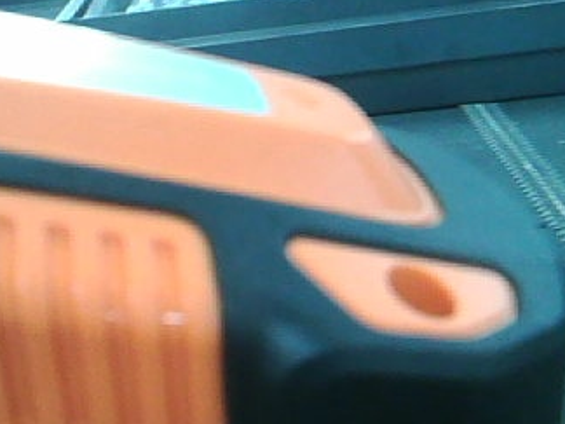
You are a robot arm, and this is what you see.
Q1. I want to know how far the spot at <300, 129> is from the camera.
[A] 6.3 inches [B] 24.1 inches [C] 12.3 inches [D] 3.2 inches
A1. D

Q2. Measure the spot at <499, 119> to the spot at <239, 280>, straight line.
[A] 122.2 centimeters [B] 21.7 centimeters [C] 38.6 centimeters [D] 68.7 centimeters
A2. D

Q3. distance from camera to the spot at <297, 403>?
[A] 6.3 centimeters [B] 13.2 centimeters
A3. A

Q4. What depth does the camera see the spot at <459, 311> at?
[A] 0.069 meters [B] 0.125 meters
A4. A

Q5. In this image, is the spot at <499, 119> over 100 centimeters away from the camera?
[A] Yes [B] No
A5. B

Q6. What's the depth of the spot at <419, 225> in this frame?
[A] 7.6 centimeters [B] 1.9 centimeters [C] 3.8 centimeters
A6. A

